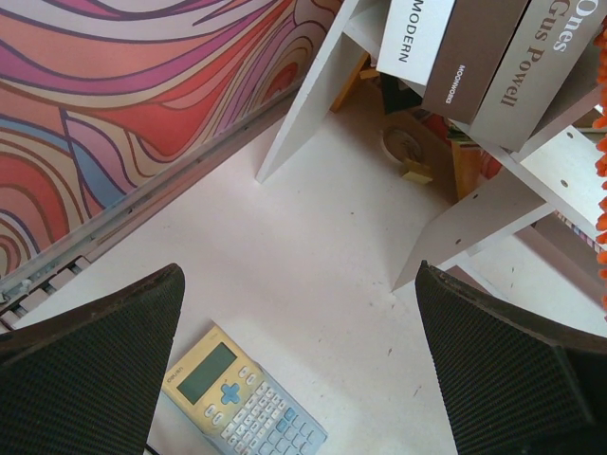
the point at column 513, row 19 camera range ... 23.8 centimeters.
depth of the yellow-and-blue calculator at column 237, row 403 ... 35.5 centimeters.
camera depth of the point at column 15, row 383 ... 6.2 centimeters.
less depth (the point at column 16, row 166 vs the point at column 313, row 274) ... The point at column 16, row 166.
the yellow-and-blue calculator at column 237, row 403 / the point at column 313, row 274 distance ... 18.1 centimeters.
